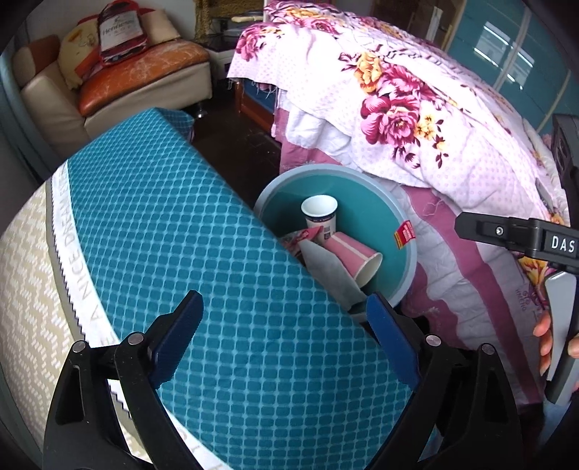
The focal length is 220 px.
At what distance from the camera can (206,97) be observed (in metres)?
0.932

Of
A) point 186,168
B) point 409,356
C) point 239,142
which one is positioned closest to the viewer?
point 409,356

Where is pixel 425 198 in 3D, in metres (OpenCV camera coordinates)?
(0.257, -0.066, 0.339)

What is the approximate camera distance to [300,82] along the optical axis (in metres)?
0.397

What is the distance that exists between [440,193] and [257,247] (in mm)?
322

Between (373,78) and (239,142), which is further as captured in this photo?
(239,142)

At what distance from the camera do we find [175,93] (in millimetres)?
786

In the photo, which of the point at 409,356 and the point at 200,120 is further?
the point at 200,120

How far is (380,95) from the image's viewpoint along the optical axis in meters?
0.309

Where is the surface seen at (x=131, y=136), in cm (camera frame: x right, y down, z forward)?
(-24.0, -15.7, 26.8)

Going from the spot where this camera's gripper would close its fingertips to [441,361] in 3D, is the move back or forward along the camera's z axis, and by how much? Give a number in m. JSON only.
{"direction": "back", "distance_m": 0.076}

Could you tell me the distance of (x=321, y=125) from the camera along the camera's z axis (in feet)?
1.474

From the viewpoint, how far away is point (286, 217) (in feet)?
1.196

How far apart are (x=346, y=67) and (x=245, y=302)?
1.442 ft

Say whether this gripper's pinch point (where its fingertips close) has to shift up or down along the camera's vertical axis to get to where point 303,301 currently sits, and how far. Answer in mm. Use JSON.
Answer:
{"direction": "down", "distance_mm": 22}

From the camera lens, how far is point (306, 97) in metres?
0.407

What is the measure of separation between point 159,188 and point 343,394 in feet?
0.929

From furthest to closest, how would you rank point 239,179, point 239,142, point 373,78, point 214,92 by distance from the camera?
point 214,92, point 239,142, point 239,179, point 373,78

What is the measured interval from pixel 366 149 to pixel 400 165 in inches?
2.74

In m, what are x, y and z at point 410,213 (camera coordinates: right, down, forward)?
(0.247, -0.042, 0.380)

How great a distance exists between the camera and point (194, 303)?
0.325 ft

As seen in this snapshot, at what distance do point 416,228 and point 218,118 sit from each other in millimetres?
1117

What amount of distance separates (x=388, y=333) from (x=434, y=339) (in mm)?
22

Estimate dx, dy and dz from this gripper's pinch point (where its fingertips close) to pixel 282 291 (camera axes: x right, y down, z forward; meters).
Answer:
(-0.001, 0.014, 0.057)

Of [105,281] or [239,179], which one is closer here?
[105,281]

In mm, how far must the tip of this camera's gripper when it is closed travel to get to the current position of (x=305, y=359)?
77

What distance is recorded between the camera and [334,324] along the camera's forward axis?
0.581 feet
